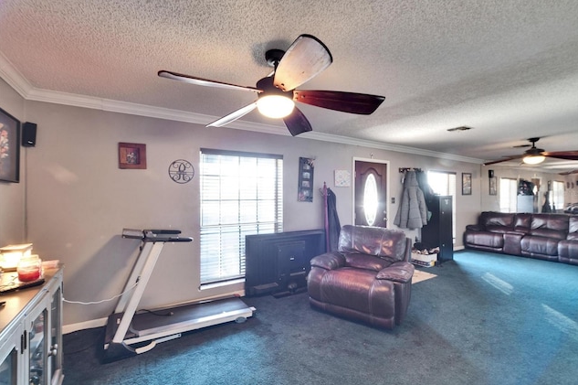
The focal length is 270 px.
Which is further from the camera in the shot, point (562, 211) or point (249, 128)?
point (562, 211)

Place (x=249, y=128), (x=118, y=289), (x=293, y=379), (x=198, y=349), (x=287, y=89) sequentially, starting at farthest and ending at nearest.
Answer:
(x=249, y=128), (x=118, y=289), (x=198, y=349), (x=293, y=379), (x=287, y=89)

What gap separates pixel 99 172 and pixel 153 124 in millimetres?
753

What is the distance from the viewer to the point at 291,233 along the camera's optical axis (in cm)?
394

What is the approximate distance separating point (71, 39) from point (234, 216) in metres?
2.43

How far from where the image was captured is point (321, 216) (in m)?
4.40

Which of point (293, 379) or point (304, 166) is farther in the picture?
point (304, 166)

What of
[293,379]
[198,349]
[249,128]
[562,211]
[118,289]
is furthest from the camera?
[562,211]

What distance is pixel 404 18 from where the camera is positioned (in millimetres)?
1468

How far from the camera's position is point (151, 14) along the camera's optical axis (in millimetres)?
1441

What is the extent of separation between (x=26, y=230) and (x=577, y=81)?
200 inches

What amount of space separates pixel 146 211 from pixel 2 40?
1.78m

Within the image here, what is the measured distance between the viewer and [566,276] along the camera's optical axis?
4.43 metres

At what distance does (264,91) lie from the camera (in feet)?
5.62

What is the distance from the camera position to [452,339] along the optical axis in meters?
2.53

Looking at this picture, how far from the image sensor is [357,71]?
2.10 m

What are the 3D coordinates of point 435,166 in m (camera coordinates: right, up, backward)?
(3.37, 0.59, -6.15)

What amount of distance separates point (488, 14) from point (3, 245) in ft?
11.9

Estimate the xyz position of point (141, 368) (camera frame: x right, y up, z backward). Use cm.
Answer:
(-118, -140, -213)

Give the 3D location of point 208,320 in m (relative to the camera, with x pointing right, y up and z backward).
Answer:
(-0.81, -1.29, -2.71)

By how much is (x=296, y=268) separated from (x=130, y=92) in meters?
2.95

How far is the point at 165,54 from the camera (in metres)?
1.85

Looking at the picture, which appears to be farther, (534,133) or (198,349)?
(534,133)
